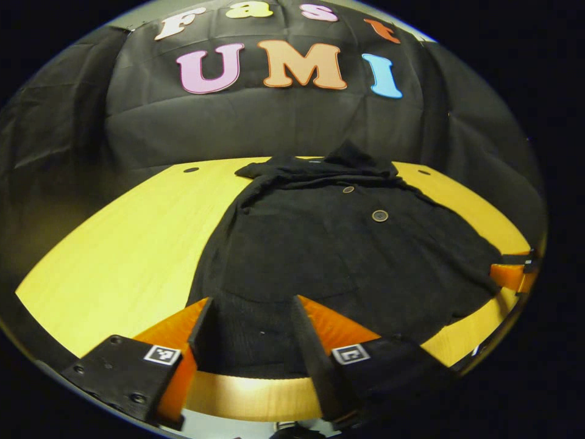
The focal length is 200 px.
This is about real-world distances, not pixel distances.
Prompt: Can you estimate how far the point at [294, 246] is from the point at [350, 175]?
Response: ~248 millimeters

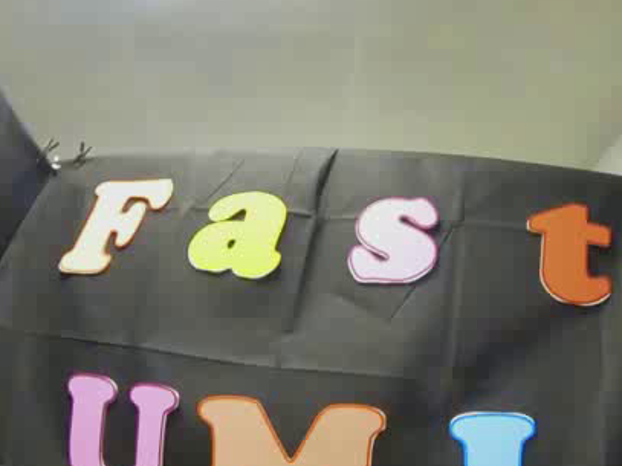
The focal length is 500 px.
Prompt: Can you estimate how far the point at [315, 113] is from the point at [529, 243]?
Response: ~1927 millimeters

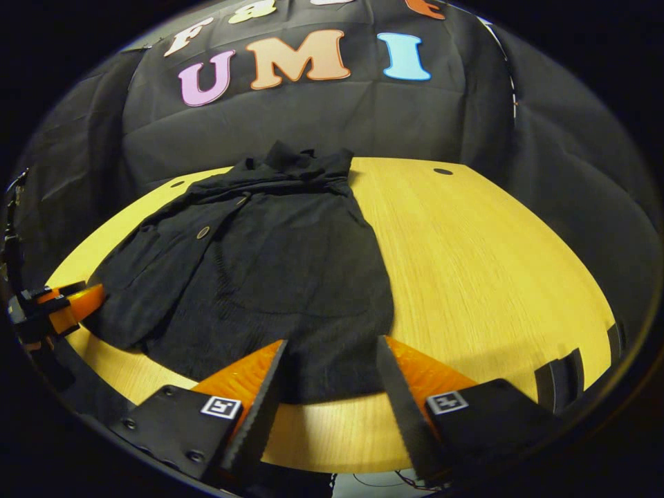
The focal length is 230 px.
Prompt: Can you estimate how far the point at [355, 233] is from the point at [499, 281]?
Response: ~174 millimeters

